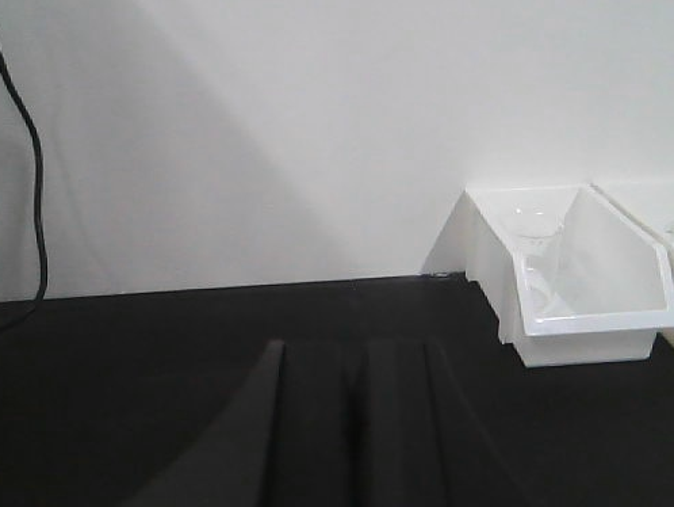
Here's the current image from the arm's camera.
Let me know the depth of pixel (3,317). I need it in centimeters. 77.7 centimeters or so.
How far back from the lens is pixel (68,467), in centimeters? It's roughly 56.9 centimeters from the lens.
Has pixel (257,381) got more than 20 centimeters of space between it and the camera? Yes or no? No.
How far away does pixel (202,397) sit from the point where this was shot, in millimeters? I'd estimate 643 millimeters.
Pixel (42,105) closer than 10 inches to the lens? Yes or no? No.
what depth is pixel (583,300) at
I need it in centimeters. Approximately 76.0 centimeters.
